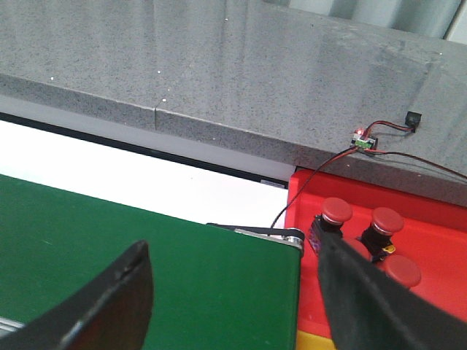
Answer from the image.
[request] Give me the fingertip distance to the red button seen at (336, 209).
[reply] Around 13.4 inches, I'd say.
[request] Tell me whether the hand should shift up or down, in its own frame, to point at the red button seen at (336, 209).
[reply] It's down.
